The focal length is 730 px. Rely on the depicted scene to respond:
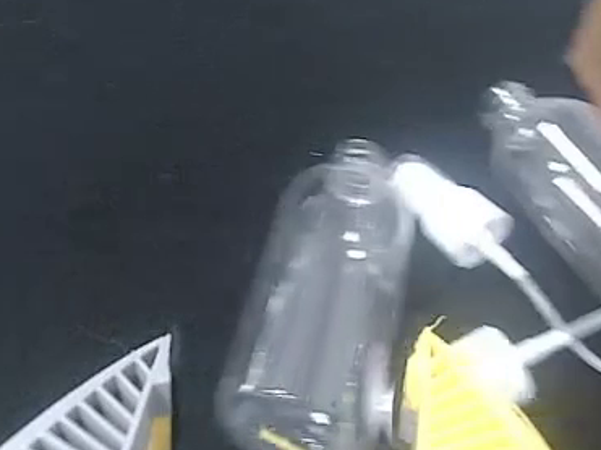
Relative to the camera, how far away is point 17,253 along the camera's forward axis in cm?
26.9

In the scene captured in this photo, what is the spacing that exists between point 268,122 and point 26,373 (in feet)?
0.51

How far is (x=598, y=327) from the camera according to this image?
0.26m

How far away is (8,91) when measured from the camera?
335 mm

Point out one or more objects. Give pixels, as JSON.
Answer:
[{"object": "uncapped bottle", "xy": [318, 305]}]

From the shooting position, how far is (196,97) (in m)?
0.34

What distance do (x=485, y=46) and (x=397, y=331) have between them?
0.19 m

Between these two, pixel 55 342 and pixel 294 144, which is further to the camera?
pixel 294 144

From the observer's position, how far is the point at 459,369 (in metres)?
0.12

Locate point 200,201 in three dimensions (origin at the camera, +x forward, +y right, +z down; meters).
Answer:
(0.295, -0.040, -0.009)

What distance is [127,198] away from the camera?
29.3 centimetres

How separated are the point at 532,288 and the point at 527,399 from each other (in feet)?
0.15

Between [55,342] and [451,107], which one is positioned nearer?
[55,342]

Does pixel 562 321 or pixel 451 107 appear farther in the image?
pixel 451 107

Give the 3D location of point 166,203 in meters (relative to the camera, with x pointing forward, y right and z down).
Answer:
(0.293, -0.054, -0.009)

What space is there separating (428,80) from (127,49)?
0.15 meters

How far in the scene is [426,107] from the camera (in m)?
0.35

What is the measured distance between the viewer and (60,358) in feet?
0.78
